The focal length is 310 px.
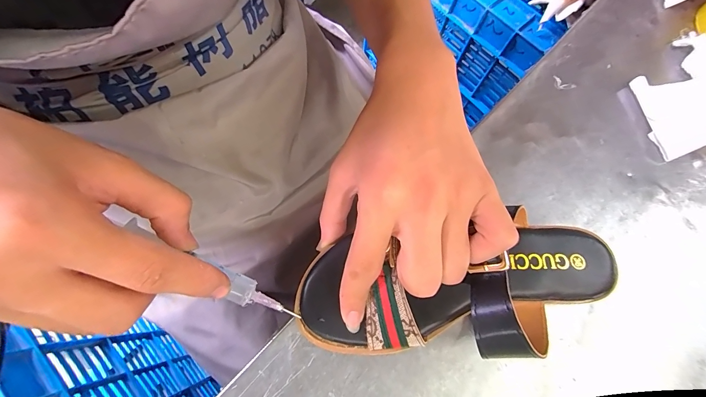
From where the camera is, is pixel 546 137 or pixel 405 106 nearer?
pixel 405 106

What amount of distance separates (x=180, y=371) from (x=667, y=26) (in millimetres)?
828

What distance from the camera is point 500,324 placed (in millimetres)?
169

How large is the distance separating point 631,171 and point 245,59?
366mm

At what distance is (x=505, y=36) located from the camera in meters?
0.493

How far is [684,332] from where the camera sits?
0.220 metres

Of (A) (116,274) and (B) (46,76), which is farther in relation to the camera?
(B) (46,76)

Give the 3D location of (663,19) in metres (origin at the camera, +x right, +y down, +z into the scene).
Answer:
(0.352, -0.203, 0.346)

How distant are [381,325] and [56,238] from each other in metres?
0.164

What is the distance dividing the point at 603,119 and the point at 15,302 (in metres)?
0.424

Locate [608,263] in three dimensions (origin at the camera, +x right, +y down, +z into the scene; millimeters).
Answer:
(186, 48, 223)

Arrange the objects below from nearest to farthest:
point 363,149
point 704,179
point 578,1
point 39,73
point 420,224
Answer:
point 420,224
point 363,149
point 39,73
point 704,179
point 578,1

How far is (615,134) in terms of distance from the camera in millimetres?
286

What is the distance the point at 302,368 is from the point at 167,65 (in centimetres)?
25.9

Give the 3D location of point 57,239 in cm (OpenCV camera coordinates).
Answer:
(-10.9, 1.5, 11.3)

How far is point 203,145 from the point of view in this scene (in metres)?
0.283

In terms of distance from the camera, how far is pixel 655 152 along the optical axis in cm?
27.7

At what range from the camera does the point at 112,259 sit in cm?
12.5

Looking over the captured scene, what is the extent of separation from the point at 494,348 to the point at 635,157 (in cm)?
23.6

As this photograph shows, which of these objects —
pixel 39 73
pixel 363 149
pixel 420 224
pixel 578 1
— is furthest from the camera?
pixel 578 1

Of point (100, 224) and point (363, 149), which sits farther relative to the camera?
point (363, 149)

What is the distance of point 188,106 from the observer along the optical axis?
25.8 centimetres

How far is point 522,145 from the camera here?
27.6 cm
